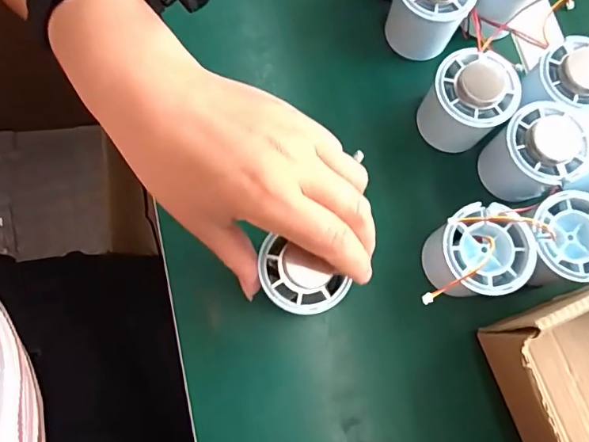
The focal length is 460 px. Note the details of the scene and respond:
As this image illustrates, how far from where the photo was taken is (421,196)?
0.343 metres

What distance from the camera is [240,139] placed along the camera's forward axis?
0.698 feet

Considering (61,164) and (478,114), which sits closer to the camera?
(478,114)

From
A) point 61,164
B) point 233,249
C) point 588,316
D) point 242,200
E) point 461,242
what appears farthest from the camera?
point 61,164

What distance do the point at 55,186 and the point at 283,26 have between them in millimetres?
843

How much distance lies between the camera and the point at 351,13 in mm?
364

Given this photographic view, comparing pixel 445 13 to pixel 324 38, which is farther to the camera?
pixel 324 38

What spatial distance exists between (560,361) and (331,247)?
0.639ft

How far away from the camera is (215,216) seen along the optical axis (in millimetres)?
234

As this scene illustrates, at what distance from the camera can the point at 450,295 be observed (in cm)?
31.3

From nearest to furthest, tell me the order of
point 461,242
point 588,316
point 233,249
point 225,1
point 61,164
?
point 233,249 < point 461,242 < point 588,316 < point 225,1 < point 61,164

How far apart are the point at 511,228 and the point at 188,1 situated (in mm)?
232

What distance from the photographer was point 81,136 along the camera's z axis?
1.073 meters

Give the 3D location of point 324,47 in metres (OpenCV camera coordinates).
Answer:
(0.023, -0.136, 0.359)

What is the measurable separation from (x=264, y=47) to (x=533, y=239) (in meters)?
0.235

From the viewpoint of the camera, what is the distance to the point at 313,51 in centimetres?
35.7

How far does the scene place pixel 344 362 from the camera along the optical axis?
0.302 metres

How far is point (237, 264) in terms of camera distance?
10.23 inches

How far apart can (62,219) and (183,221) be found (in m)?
0.930

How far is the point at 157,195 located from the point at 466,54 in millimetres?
216

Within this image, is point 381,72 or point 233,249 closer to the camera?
point 233,249

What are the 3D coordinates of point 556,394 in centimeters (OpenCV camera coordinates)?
(17.1, 11.4, 29.8)

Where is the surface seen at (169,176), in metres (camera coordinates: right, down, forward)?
(-0.061, -0.022, 0.227)
